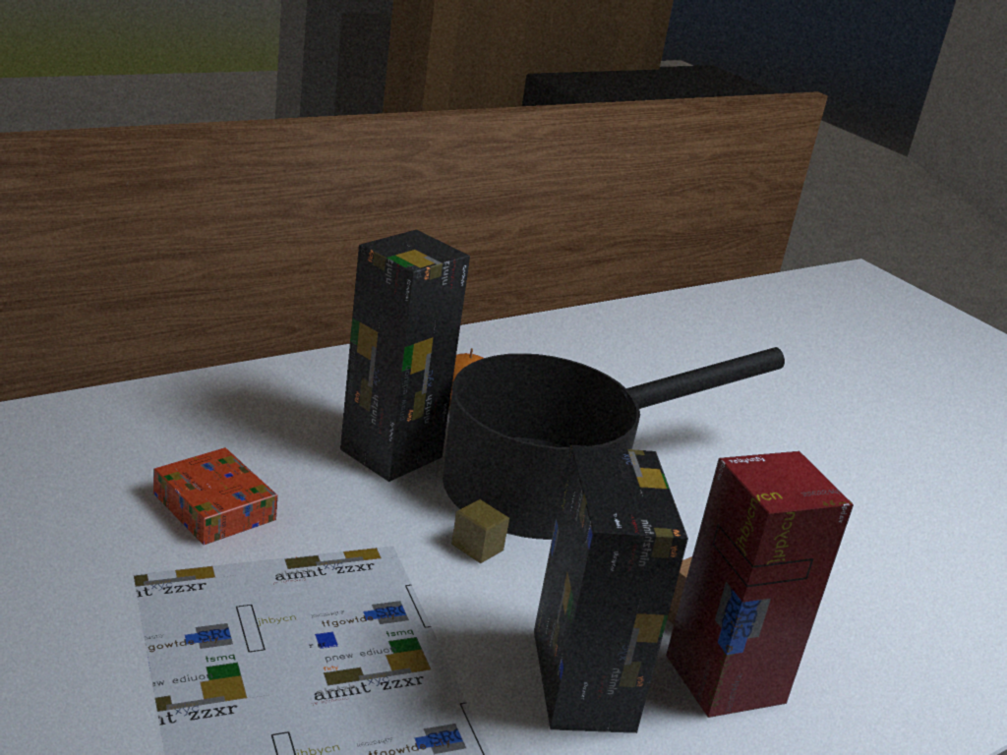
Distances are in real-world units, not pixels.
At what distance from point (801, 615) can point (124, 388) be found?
2.225 feet

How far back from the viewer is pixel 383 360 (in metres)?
1.05

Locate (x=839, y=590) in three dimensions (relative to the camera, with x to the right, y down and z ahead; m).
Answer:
(0.292, 0.185, 1.048)

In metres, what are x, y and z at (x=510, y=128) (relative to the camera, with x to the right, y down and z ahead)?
(0.009, -0.310, 1.498)

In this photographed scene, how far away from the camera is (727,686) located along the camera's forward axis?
873 millimetres

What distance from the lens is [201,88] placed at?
206.10 inches

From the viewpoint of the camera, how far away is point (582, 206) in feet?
5.34

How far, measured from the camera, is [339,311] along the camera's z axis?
58.33 inches

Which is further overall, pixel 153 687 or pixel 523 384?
pixel 523 384

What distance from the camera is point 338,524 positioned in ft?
3.37

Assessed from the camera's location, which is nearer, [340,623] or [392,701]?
[392,701]

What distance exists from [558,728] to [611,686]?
0.05 meters

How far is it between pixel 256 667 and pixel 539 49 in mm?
2088

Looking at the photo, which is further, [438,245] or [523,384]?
[523,384]

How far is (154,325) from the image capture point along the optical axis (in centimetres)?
134.7

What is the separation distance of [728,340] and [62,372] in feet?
2.53

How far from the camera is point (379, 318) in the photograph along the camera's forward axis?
1041 mm
